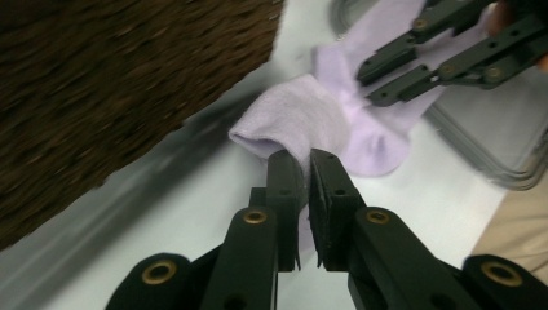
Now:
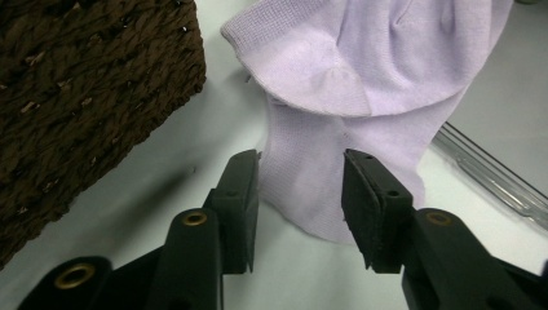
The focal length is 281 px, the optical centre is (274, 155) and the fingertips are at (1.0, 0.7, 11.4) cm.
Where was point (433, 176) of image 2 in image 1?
[421, 136]
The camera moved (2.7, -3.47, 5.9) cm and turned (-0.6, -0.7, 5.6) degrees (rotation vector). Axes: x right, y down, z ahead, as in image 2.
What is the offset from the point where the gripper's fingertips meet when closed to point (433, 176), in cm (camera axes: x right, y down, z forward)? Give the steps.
Match in image 1: (421, 136)
Lens distortion: small
With the camera's turn undone = (421, 136) rotated by (0.6, 0.7, -5.6) degrees = (423, 118)
Shift in y = 118 − 176 = -58 px
Pixels from centre = 118 − 155 = -37 px
Depth = (focal length × move down − pixels from centre × move ahead) / shift = (281 × (-3.47) − (-37) × 5.9) / (-58) = (-975.07 − (-218.3)) / (-58) = -756.77 / (-58) = 13.0 cm
Right of the camera = (x − centre x) × depth / focal length = (433 − 274) × 13.0 / 281 = 7.4 cm
Down from the camera = (y − centre y) × depth / focal length = (176 − 155) × 13.0 / 281 = 1.0 cm
From the fingertips = (right, down, depth) − fingertips = (7.4, 1.0, 13.0) − (1.0, 0.7, 11.4) = (6.4, 0.3, 1.6) cm
Between the fingers? no
